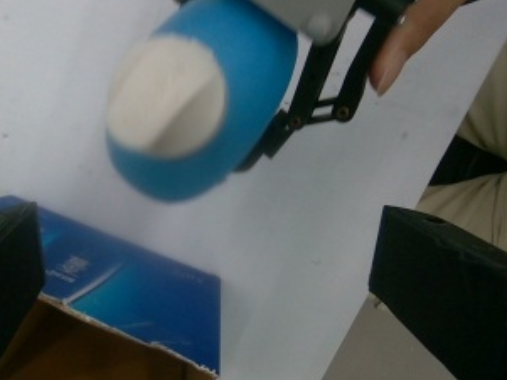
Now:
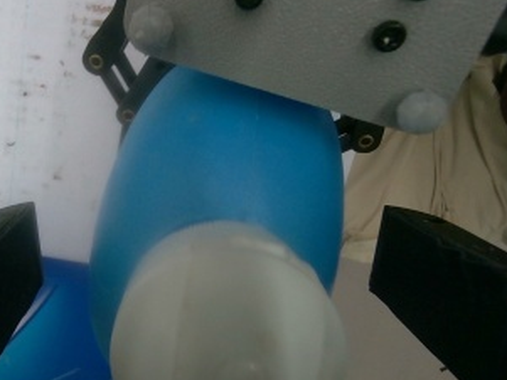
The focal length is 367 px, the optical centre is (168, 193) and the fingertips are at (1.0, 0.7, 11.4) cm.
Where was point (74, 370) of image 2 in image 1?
[149, 323]
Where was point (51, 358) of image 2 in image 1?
[131, 309]
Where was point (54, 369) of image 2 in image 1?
[135, 316]
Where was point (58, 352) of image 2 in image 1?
[136, 306]
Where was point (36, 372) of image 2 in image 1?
[121, 313]
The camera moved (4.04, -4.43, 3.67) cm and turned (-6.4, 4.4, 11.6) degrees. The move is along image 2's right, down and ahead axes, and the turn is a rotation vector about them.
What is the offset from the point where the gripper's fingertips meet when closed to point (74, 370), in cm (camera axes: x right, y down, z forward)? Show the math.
In image 1: (149, 323)
Lens distortion: small
Without the rotation = (149, 323) rotated by (6.4, -4.4, -11.6) degrees = (144, 283)
Parallax in y = 283 - 370 = -87 px
Pixels from centre = 283 - 193 = 90 px
Depth = (focal length * move down - pixels from centre * move ahead) / parallax = (367 * (-4.43) - 90 * 3.67) / (-87) = (-1625.81 - 330.3) / (-87) = -1956.11 / (-87) = 22.5 cm
Right of the camera: about -5.8 cm
Down from the camera: about 11.0 cm
Offset = (right, down, depth) - fingertips = (-5.8, 11.0, 22.5) - (1.0, 0.7, 11.4) = (-6.8, 10.3, 11.1) cm
Would closing now pinch that exact spot? no
